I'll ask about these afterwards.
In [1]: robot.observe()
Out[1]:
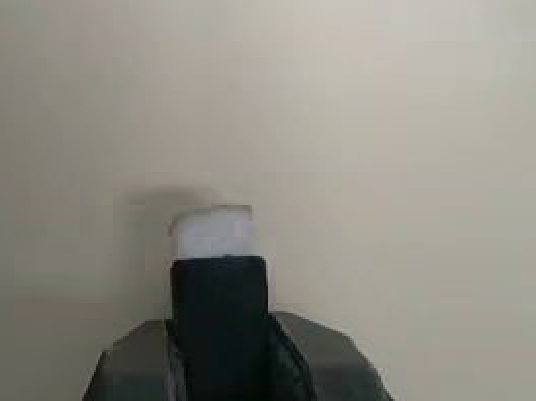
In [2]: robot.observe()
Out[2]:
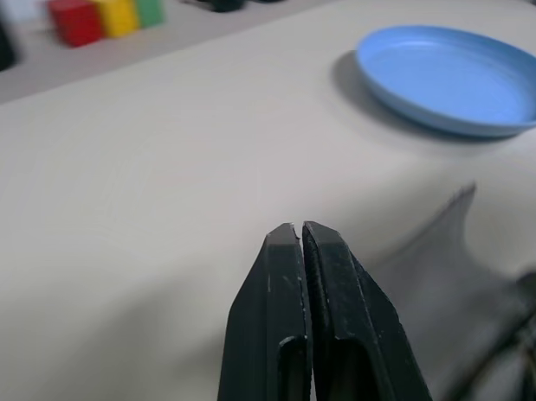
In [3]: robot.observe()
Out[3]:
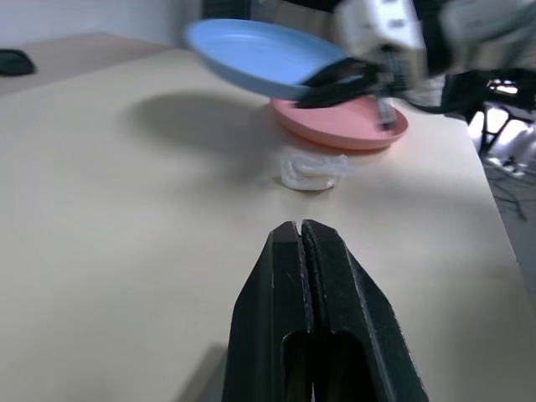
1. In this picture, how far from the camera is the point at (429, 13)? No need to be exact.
Seen from the camera, the point at (429, 13) lies at a depth of 10 inches.
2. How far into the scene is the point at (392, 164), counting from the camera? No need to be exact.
The camera is separated from the point at (392, 164) by 15 inches.
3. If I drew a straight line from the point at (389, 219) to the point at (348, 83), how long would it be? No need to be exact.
From the point at (389, 219) to the point at (348, 83) it is 5 inches.
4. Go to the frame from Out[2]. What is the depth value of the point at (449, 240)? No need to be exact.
From where the picture was taken, the point at (449, 240) is about 8 inches away.
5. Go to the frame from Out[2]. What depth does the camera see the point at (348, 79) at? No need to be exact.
The estimated depth of the point at (348, 79) from the camera is 14 inches.
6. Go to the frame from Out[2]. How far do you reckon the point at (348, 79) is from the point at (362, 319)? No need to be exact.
The 3D distance between the point at (348, 79) and the point at (362, 319) comes to 13 inches.
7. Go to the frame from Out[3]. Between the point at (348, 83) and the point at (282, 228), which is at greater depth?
Between the point at (348, 83) and the point at (282, 228), the object deeper in the scene is the point at (348, 83).
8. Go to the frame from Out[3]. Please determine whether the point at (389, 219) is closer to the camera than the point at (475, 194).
Yes.
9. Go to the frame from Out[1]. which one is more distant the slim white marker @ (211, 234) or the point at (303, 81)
Checking the slim white marker @ (211, 234) against the point at (303, 81), the farther from the camera turns out to be the point at (303, 81).
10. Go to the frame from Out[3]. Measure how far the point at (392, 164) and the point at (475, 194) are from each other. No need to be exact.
As the crow flies, the point at (392, 164) to the point at (475, 194) is 4 inches.
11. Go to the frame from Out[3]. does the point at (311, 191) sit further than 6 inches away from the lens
Yes.
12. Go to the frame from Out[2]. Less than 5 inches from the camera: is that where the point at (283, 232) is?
Yes.
